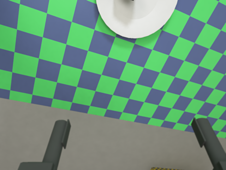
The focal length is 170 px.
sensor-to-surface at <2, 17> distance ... 32.0 cm
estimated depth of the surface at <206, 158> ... 209.7 cm
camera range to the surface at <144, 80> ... 44.6 cm
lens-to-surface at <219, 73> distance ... 47.6 cm
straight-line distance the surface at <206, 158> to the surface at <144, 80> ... 218.2 cm
